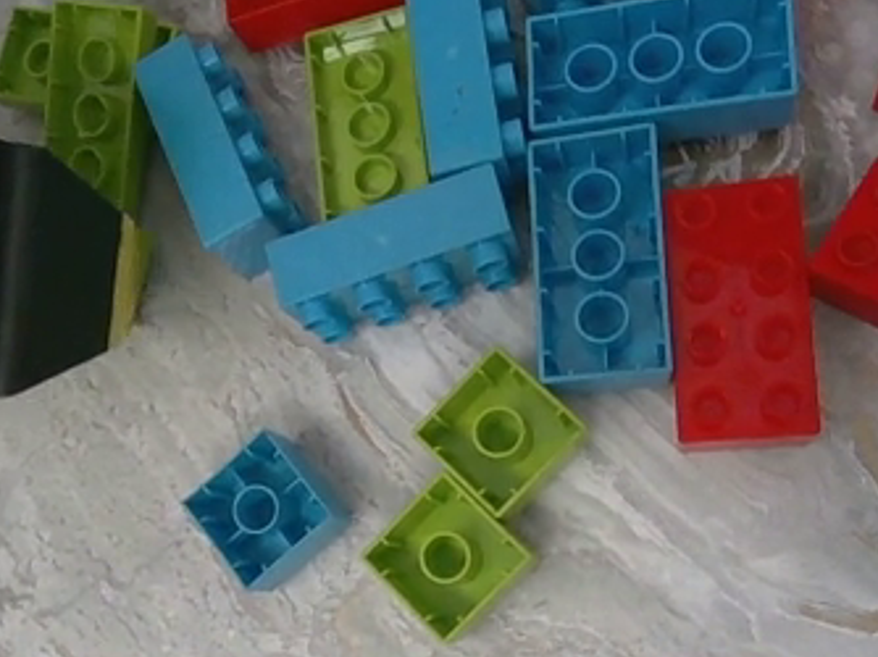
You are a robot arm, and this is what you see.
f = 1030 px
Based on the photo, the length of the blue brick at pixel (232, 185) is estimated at 7cm.
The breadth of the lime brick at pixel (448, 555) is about 3cm.
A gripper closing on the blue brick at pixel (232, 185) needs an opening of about 3cm.
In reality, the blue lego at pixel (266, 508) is 3cm wide.
